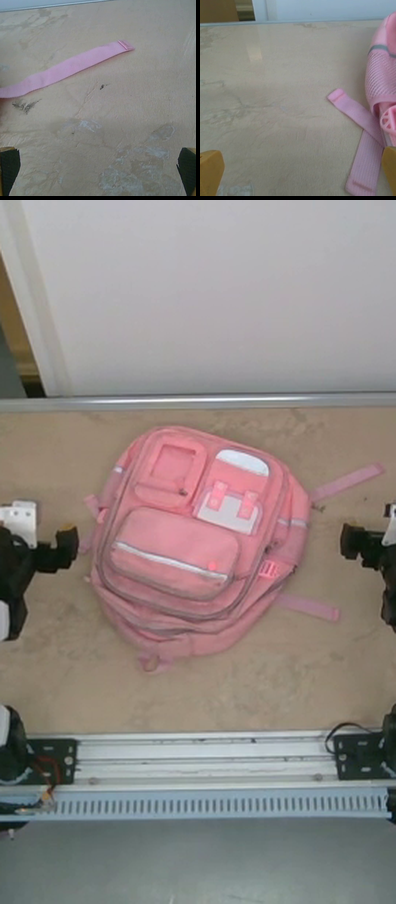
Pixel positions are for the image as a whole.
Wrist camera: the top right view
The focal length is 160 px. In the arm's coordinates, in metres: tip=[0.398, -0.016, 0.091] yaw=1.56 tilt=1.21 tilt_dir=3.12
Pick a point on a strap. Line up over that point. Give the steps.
Strap: pixel (366, 139)
Where the gripper would land: (299, 188)
Gap right in the image ≈ 0.077 m
Gap up in the image ≈ 0.052 m
Image right, in the arm's axes = (cos(yaw), sin(yaw)) = (cos(1.56), sin(1.56)) = (0.011, 1.000)
Image up, in the arm's axes = (-sin(yaw), cos(yaw)) = (-1.000, 0.011)
Move = gap right · image right + gap up · image up = 0.077 · (0.011, 1.000) + 0.052 · (-1.000, 0.011) = (-0.051, 0.078) m
Target = tip + move = (0.398, -0.016) + (-0.051, 0.078) = (0.347, 0.062) m
Length of the move = √((-0.051)² + 0.078²) = 0.093 m
Lined up already (within 0.02 m)? 0.093 ≥ 0.02, so no
